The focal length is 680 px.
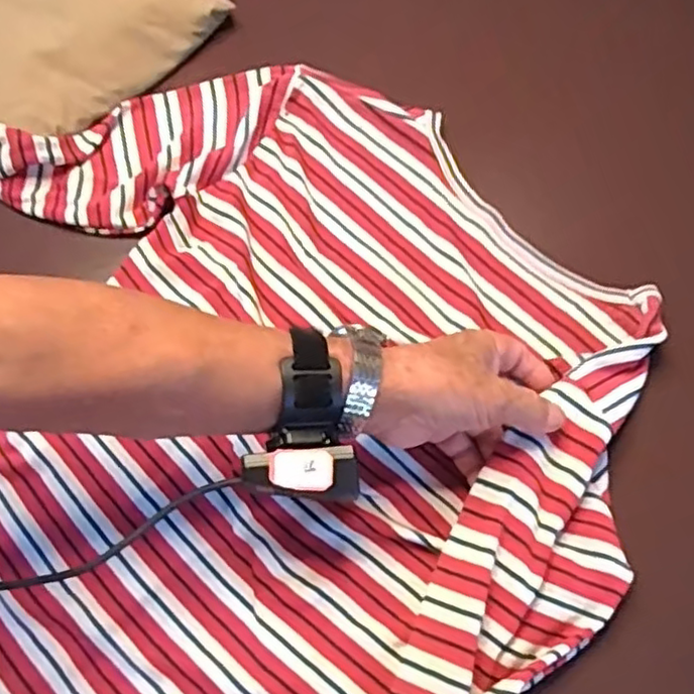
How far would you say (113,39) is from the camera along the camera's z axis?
2.057ft

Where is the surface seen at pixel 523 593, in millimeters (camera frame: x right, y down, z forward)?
(114, 162, 429)

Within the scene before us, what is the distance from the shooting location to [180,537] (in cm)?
45.2

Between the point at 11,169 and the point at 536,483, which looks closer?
the point at 536,483

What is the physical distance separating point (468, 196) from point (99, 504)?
397 mm

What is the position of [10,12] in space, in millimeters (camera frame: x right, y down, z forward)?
(-309, -299, 650)

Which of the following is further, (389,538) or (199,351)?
(389,538)

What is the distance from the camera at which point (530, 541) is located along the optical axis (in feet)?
1.46

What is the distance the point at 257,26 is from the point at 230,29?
0.092ft

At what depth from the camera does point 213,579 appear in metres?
0.45

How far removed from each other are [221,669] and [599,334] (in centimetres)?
37.6

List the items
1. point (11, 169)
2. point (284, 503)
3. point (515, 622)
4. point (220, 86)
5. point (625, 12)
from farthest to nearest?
point (625, 12)
point (220, 86)
point (11, 169)
point (284, 503)
point (515, 622)

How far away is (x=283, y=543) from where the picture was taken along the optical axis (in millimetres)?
459

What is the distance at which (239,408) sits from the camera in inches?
15.28

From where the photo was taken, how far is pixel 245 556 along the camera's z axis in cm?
45.1

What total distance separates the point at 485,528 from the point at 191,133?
420 millimetres

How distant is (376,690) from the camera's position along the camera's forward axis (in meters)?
0.41

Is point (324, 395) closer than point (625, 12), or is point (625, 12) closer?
point (324, 395)

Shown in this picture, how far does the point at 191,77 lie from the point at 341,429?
0.41m

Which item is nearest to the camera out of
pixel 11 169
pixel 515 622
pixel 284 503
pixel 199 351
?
pixel 199 351

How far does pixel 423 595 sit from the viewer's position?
1.434 feet

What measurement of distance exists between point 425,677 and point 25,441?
329 mm

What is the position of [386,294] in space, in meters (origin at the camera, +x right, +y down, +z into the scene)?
(0.031, -0.038, 0.562)
